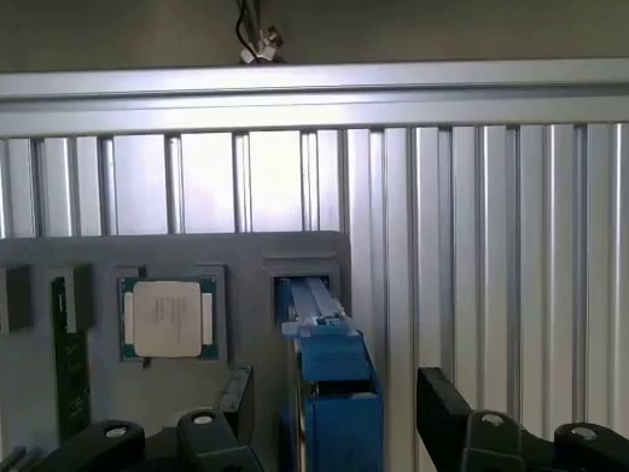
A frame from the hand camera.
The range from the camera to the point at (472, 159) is 281 mm.
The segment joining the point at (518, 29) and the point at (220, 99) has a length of 1058 mm.
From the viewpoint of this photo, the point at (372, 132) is 279 mm away.
